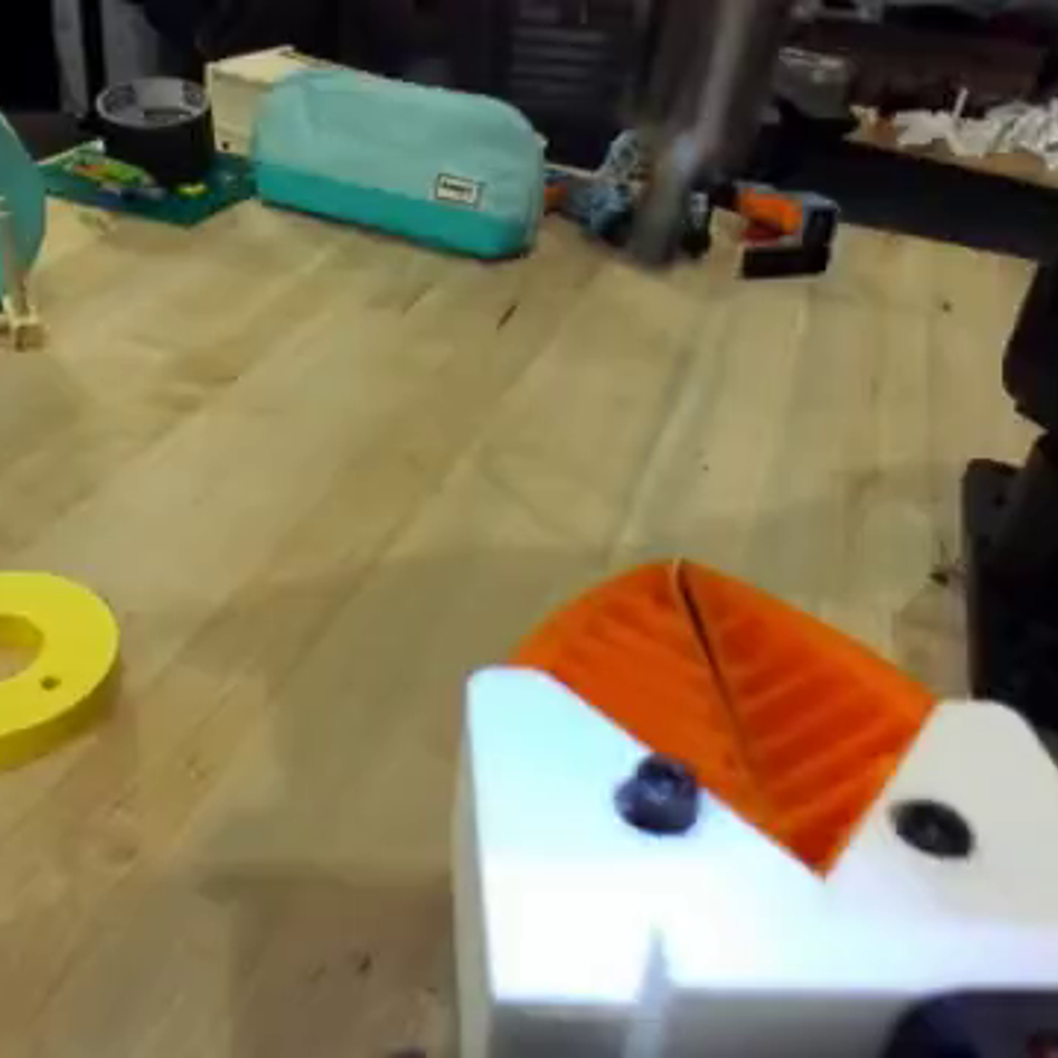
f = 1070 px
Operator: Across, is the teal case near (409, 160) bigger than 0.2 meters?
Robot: no
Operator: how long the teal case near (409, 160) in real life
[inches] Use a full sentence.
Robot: End to end, the teal case near (409, 160) spans about 8.6 inches.
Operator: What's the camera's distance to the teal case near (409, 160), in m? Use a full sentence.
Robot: The camera sees the teal case near (409, 160) at a depth of 0.766 meters.
